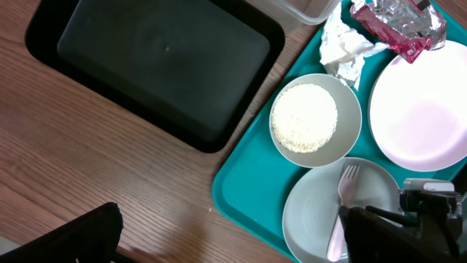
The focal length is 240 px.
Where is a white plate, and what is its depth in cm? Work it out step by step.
Pixel: (314, 200)
Endpoints: (285, 239), (384, 170)
Span in the image = √((384 - 285)² + (239 - 170)²) = 121 px
True span ≈ 18.1 cm
Distance from the camera = focal length × true span / span in the image = 240 × 18.1 / 121 = 35.9 cm
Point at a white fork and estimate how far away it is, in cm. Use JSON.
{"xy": [347, 182], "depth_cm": 35.9}
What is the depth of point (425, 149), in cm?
35.9
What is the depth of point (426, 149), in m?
0.36
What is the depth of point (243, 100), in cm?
33.6
